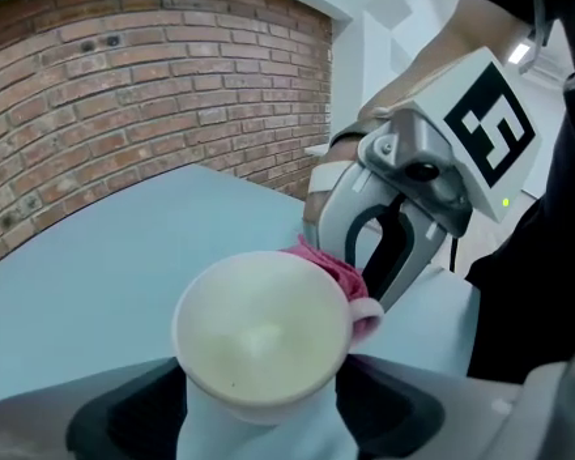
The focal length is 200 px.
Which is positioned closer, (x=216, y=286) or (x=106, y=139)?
(x=216, y=286)

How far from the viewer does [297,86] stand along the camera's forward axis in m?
0.838

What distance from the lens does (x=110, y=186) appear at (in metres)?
0.439

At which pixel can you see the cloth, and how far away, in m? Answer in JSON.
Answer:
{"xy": [337, 268], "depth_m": 0.109}

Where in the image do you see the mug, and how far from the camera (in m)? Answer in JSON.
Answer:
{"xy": [262, 339], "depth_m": 0.080}

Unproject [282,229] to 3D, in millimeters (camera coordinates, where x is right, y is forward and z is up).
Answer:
(-7, 299, 1)

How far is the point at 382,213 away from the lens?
0.408 ft

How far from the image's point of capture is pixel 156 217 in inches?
13.04

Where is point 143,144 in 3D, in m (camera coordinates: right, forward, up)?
(-0.416, 0.477, 0.271)

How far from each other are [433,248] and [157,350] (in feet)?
0.779

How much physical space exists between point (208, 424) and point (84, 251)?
362mm

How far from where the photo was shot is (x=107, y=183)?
1.410 feet

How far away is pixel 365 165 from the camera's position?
108mm

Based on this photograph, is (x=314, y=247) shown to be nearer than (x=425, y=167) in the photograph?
No

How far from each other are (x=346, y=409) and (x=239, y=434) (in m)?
0.077

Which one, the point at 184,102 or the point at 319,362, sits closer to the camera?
the point at 319,362

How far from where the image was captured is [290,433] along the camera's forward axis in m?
0.095

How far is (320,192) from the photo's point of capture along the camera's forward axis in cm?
12.1

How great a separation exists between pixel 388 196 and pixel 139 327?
0.799ft
